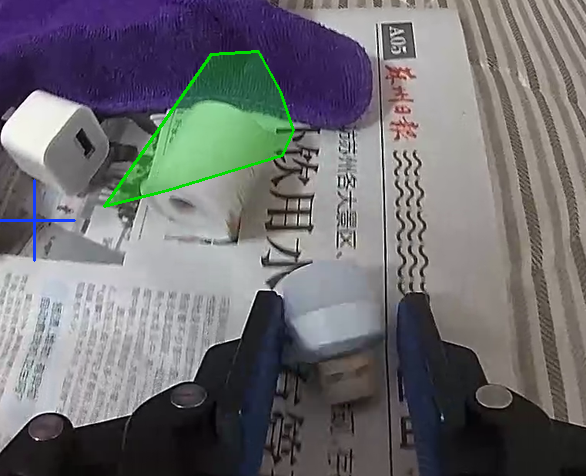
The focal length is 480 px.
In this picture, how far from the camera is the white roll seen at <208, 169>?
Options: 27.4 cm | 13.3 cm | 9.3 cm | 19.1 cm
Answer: 13.3 cm
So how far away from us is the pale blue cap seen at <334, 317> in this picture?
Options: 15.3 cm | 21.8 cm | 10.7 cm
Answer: 10.7 cm
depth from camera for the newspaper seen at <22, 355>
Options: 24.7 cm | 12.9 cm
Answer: 12.9 cm
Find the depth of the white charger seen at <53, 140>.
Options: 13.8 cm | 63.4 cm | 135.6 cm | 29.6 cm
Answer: 13.8 cm
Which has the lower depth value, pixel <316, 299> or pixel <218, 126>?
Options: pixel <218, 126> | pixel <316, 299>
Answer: pixel <316, 299>
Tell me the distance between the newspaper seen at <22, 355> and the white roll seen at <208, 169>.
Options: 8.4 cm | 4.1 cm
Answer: 8.4 cm
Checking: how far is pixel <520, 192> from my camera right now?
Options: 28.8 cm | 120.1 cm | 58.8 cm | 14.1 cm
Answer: 14.1 cm
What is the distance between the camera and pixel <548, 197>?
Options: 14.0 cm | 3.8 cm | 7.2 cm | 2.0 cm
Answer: 14.0 cm
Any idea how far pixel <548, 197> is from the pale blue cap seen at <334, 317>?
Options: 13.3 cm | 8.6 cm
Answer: 8.6 cm
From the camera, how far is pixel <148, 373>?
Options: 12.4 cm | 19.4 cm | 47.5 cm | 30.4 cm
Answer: 12.4 cm
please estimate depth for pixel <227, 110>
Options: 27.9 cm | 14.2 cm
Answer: 14.2 cm
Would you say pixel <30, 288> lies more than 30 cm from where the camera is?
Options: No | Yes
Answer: No
